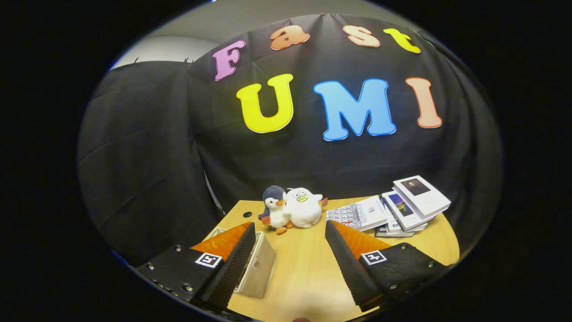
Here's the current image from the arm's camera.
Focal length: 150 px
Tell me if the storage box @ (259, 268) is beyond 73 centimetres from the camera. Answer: no
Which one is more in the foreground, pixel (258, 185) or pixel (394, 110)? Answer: pixel (394, 110)
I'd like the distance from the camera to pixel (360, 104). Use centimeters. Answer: 52.3
